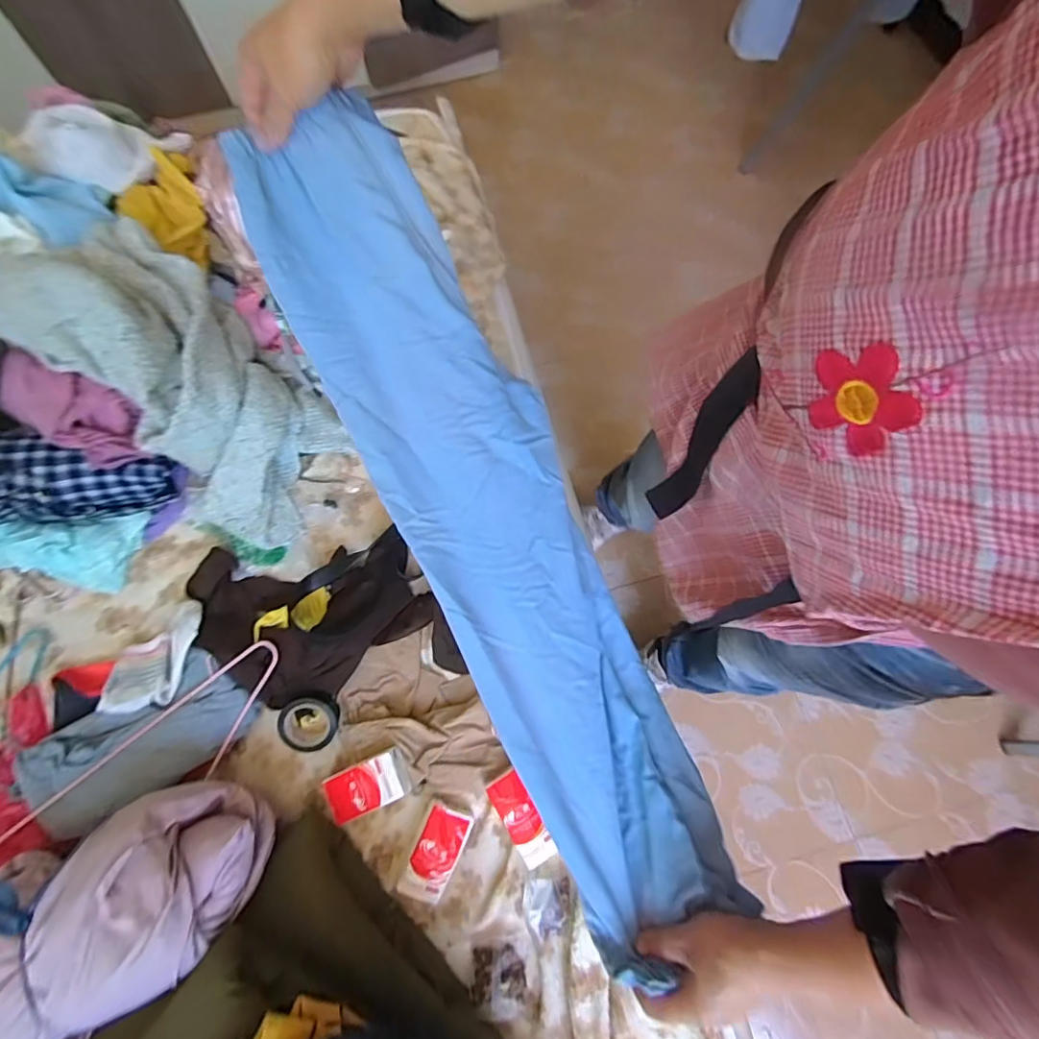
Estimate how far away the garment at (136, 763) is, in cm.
65.4
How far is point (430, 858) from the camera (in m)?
0.626
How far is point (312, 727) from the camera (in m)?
0.672
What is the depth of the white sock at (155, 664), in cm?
69.5
